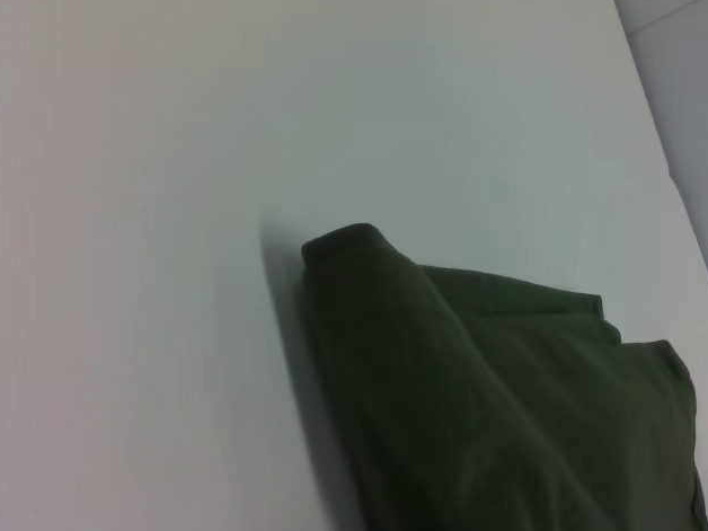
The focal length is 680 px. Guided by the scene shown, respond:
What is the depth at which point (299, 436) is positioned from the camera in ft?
0.594

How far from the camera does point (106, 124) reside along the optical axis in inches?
6.59

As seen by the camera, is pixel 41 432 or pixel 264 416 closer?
pixel 41 432

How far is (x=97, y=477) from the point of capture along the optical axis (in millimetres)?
135

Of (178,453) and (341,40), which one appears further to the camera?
(341,40)

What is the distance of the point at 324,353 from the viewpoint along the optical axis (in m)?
0.201

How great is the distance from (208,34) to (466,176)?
15.4 cm

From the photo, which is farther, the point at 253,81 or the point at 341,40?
the point at 341,40

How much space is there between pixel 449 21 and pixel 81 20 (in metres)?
0.246

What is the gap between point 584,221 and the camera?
44.7cm

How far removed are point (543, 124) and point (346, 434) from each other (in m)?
0.315

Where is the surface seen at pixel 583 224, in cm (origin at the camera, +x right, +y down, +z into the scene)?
(14.6, -2.6, 44.1)

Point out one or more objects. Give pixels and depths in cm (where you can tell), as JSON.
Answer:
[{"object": "table", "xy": [162, 221], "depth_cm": 17.0}, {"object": "shirt", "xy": [467, 390]}]

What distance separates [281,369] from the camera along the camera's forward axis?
0.185 meters

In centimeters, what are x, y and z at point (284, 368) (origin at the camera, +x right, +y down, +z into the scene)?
(-1.9, 2.8, 18.6)

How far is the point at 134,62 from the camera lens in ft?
0.597

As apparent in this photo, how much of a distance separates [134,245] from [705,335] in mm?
579

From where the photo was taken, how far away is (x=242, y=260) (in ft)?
0.615
